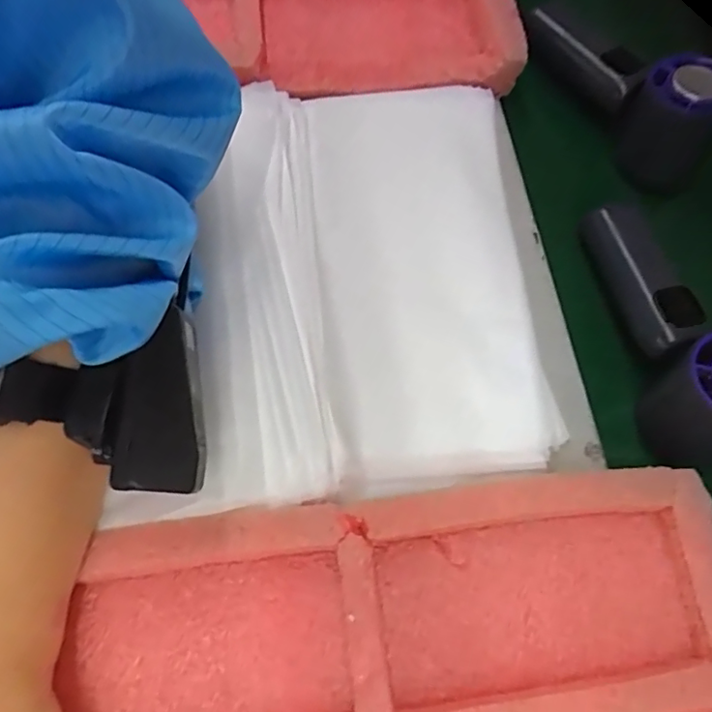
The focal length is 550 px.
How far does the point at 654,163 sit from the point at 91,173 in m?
0.348

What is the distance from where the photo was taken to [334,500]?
9.66 inches

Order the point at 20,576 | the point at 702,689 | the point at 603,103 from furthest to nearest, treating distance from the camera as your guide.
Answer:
1. the point at 603,103
2. the point at 702,689
3. the point at 20,576

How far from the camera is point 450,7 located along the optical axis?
381 mm

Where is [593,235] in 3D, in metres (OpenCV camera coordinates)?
(0.146, -0.074, 0.337)

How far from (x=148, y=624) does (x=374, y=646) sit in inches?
3.83

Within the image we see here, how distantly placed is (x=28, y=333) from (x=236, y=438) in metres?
0.100

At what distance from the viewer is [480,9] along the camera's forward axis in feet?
1.184

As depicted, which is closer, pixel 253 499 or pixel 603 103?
pixel 253 499

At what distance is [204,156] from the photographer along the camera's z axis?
0.744 ft

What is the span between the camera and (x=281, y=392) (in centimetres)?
26.4

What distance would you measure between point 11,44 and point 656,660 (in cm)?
34.7

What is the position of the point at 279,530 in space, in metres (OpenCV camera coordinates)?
(-0.033, 0.075, 0.235)

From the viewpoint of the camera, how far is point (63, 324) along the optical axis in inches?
7.03

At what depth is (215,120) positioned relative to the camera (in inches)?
8.77

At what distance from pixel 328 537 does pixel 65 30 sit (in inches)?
8.19

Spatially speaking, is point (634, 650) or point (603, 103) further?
point (603, 103)

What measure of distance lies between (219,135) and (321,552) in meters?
0.183

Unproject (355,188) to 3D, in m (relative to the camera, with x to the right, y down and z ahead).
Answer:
(0.000, -0.093, 0.310)

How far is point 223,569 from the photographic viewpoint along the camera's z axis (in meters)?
0.245

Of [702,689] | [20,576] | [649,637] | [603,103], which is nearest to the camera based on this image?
[20,576]

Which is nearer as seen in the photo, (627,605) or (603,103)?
(627,605)

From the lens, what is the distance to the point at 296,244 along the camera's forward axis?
295 mm
